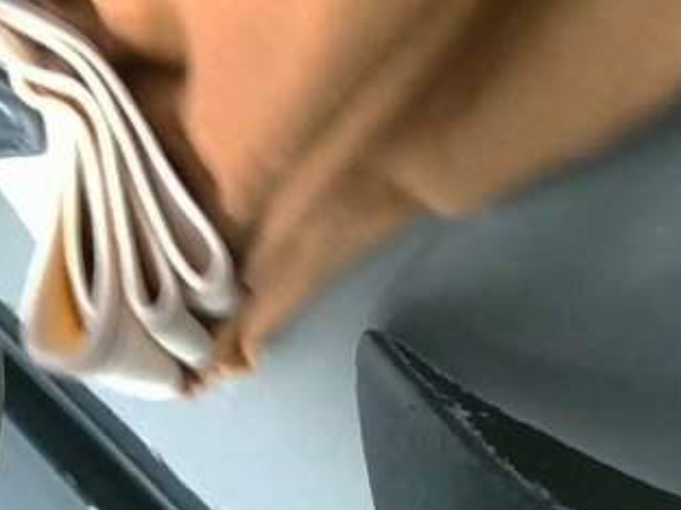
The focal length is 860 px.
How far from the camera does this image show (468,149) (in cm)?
12.2

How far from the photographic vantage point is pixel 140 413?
0.681ft

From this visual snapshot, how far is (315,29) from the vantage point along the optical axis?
0.108 metres

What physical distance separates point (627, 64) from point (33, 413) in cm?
20.5

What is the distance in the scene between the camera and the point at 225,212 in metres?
0.134

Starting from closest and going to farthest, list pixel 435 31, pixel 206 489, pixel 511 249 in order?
1. pixel 435 31
2. pixel 511 249
3. pixel 206 489

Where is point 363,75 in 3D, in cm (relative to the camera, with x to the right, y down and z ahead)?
(0.3, -2.3, 11.1)

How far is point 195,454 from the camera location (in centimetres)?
19.9

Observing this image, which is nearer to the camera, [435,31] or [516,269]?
[435,31]

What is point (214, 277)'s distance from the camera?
0.139 meters

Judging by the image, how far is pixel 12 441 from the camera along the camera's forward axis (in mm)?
254

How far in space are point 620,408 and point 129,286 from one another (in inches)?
3.00

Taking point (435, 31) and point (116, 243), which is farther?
point (116, 243)

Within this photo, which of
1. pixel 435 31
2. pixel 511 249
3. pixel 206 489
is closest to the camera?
pixel 435 31

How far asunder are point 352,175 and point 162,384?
0.055m

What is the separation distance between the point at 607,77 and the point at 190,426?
0.126 m

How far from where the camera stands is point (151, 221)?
13.6 centimetres

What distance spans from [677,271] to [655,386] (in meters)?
0.018

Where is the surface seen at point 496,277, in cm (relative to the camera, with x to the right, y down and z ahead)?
(2.3, 0.3, 13.6)

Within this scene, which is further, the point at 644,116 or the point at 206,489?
the point at 206,489

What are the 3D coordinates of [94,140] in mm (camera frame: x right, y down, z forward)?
(-41, -19, 139)

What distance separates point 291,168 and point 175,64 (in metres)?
0.030

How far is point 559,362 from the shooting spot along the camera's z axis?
0.135 meters
